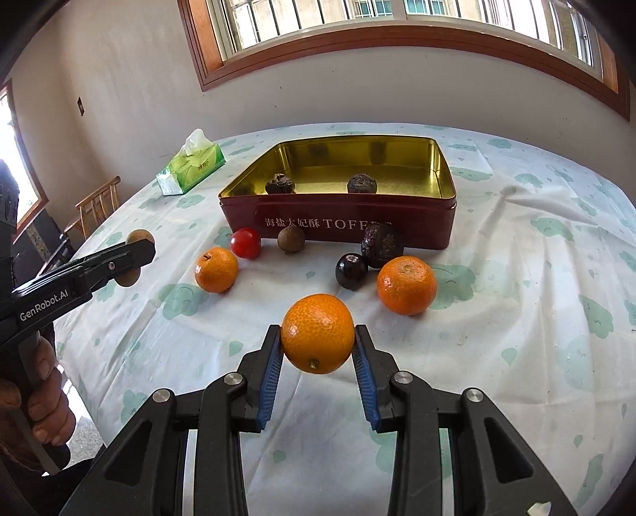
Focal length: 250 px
Operator: If the camera were focused on the orange seen at (317, 332), would switching to the dark wrinkled fruit seen at (361, 183) mean focusing farther away?
Robot: yes
Operator: Cropping slivers off the image's upper edge, which object is lost sooner, the dark round fruit seen at (382, 246) or the orange seen at (317, 332)?
Robot: the dark round fruit
